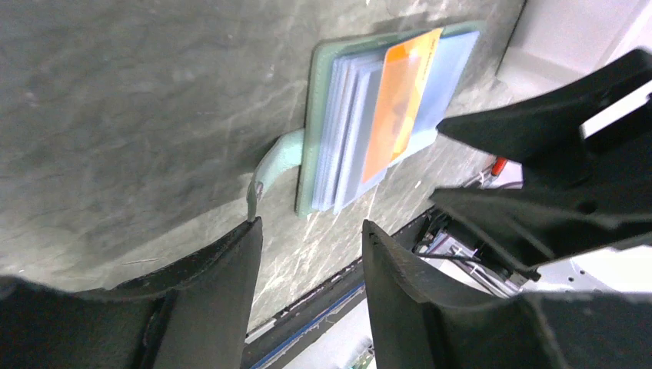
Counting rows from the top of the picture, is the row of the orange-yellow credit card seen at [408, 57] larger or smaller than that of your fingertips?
smaller
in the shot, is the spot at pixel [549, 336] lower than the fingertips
yes
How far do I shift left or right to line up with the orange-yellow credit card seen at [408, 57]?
right 49 mm
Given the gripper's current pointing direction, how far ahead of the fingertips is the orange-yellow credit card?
roughly 80 mm
